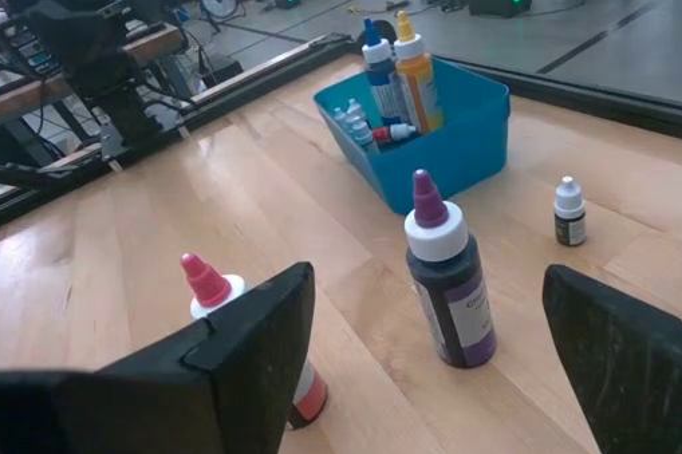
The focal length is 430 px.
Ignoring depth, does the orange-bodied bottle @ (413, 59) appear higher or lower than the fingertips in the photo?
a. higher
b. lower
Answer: a
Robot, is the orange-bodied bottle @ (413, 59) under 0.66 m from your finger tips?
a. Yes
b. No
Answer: a
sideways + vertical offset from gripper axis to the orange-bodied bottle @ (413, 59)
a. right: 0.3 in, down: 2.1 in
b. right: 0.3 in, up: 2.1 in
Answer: b
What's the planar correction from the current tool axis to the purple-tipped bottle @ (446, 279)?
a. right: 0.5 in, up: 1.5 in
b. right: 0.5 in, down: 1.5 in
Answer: b
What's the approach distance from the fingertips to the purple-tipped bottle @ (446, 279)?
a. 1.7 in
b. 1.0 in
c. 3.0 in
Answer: c
